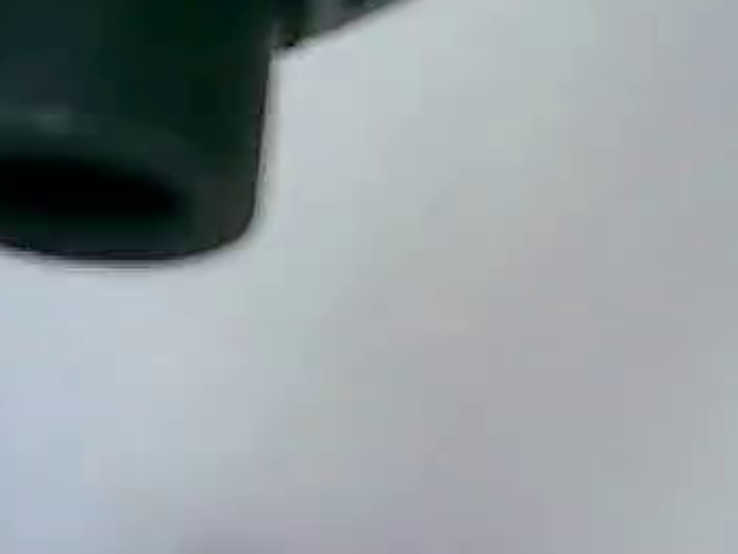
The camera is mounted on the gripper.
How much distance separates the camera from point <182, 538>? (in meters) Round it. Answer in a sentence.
The depth of point <182, 538> is 0.27 m.
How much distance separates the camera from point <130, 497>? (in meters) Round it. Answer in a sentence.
The depth of point <130, 497> is 0.27 m.
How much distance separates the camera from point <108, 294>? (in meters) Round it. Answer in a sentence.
The depth of point <108, 294> is 0.29 m.
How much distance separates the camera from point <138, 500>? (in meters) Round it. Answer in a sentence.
The depth of point <138, 500> is 0.27 m.
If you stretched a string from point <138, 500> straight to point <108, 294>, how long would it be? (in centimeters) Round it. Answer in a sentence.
Point <108, 294> lies at a distance from point <138, 500> of about 6 cm.
